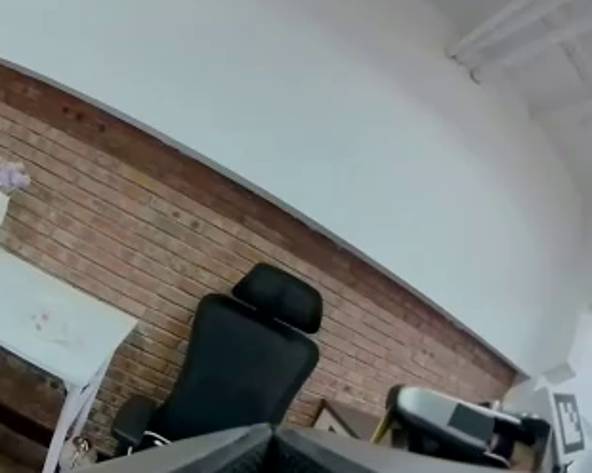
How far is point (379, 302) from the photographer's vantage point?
4.726 ft

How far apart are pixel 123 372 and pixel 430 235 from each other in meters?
1.577

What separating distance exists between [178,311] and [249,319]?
12.05 inches

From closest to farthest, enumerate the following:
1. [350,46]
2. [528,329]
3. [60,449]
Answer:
[60,449]
[350,46]
[528,329]

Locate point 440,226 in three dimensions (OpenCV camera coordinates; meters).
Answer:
(0.749, -0.069, 1.446)

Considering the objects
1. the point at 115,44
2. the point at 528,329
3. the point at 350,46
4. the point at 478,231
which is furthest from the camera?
the point at 528,329

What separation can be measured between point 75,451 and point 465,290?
1.928 m

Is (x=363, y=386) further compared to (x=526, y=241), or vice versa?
(x=526, y=241)

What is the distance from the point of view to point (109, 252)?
102.0 centimetres

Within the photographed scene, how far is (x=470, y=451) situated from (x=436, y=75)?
6.195ft

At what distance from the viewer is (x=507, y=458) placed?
0.540ft

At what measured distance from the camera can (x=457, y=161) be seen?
1.533 meters

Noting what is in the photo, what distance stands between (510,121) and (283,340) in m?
2.129

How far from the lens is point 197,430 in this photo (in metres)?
0.875

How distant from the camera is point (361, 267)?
1.415 meters

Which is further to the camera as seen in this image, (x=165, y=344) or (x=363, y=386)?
(x=363, y=386)

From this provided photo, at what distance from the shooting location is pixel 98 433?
91.7cm

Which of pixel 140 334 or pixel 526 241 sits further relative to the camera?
pixel 526 241

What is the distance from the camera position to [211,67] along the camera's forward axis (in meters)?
1.081

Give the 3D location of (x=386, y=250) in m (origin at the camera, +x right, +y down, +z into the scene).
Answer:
(0.418, 0.060, 1.310)

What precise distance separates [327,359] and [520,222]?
1620mm

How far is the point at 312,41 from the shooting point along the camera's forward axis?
125.6cm

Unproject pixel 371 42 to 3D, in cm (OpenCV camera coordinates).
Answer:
(39.5, -100.9, 138.2)
